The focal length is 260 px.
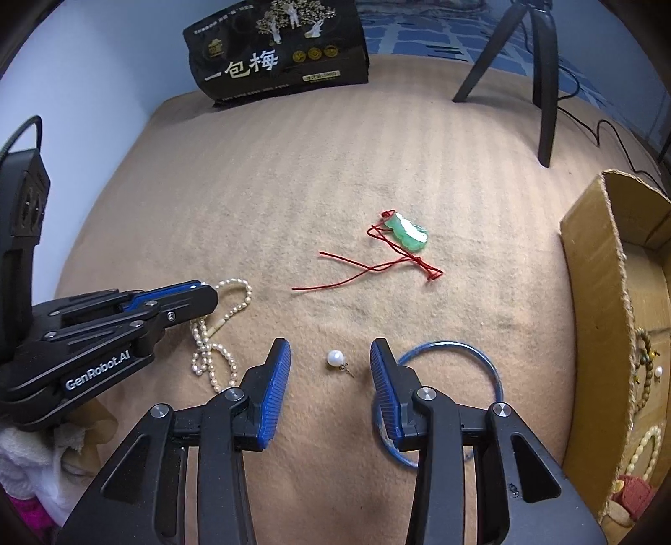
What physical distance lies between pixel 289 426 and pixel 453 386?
0.091m

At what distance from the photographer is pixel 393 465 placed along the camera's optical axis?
4.15 inches

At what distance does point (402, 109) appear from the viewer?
21.2 cm

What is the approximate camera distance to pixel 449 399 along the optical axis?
0.229ft

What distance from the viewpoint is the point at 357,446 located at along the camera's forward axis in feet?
0.374

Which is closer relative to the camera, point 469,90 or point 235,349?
point 235,349

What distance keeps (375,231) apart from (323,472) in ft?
0.485

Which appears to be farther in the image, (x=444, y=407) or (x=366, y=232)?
(x=366, y=232)

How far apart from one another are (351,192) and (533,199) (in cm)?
14.3

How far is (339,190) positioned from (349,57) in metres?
0.199

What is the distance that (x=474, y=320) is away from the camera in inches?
4.94

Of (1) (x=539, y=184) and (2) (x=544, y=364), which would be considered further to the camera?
(1) (x=539, y=184)

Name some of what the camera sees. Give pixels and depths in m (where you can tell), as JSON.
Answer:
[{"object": "black snack bag", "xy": [277, 59], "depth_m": 0.229}, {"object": "single pearl earring", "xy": [336, 359], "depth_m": 0.133}, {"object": "red cord", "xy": [369, 268]}, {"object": "cardboard box", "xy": [596, 294]}, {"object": "blue bangle", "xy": [482, 361]}, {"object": "tripod", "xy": [545, 84]}]

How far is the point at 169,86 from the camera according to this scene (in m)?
0.381

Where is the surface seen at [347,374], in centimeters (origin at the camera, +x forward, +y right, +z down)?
(13.1, 0.9, 5.1)

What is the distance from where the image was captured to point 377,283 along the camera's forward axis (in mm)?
148

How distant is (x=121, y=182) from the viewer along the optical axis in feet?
0.994

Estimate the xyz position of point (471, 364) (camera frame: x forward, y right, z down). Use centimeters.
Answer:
(11.7, 7.5, 4.6)
